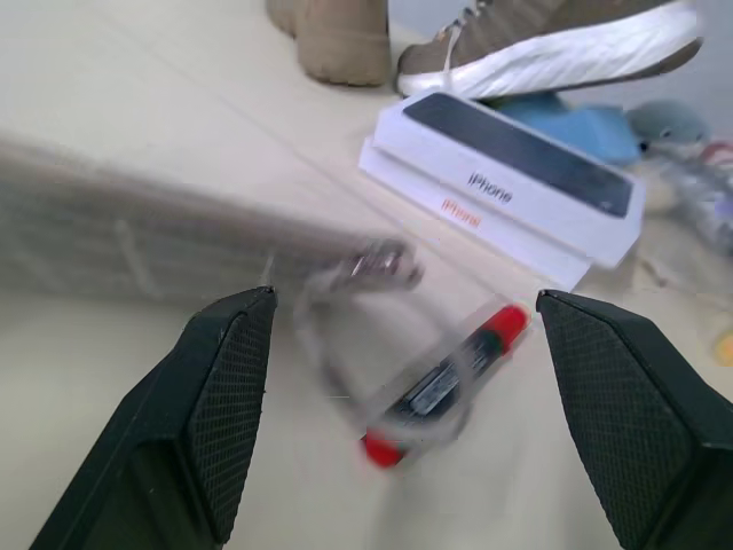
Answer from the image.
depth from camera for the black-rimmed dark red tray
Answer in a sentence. I don't see the black-rimmed dark red tray anywhere in the frame.
